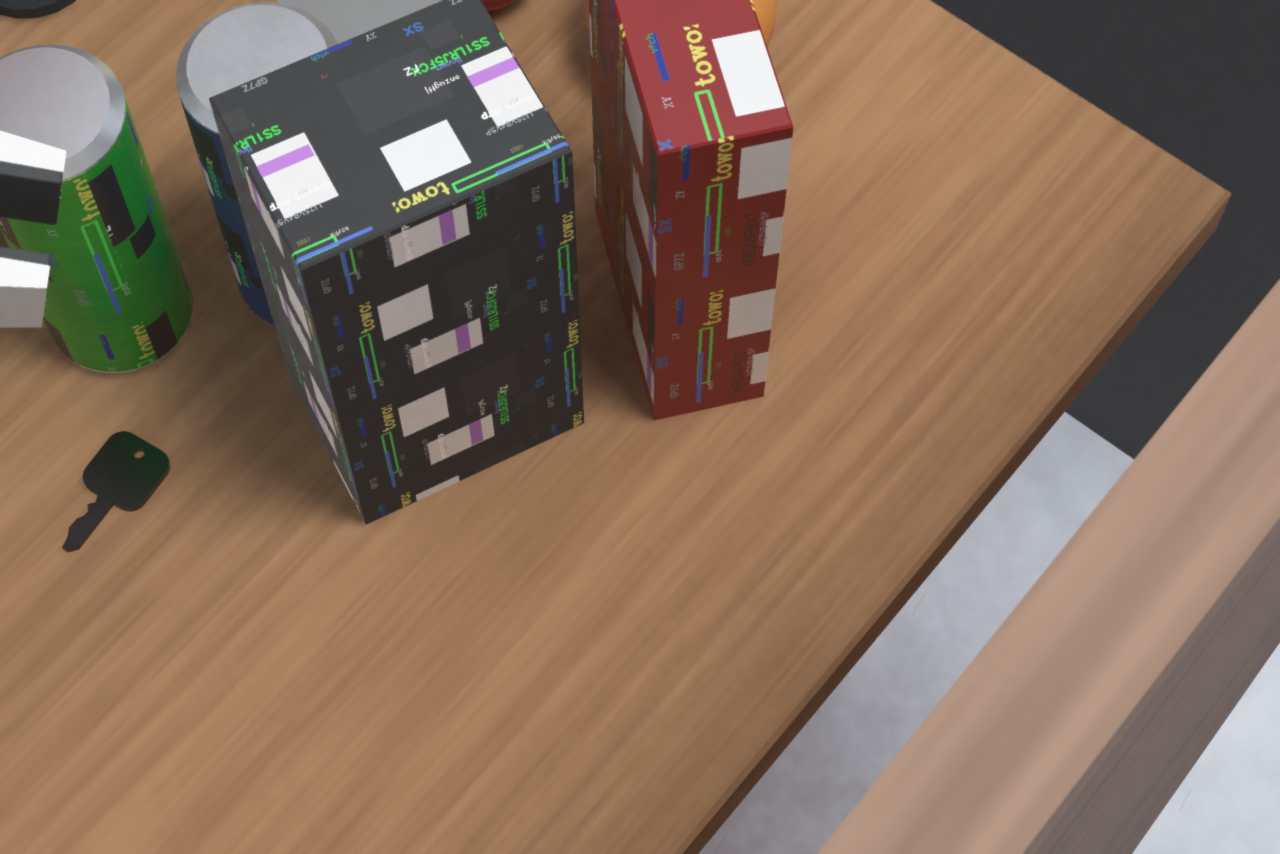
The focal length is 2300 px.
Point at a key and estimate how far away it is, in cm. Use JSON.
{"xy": [118, 482], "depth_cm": 81.0}
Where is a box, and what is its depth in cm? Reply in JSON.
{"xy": [690, 191], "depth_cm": 69.1}
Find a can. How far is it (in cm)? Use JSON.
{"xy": [102, 214], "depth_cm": 74.1}
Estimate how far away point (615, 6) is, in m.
0.692
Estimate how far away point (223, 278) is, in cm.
85.0
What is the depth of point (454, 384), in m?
0.750
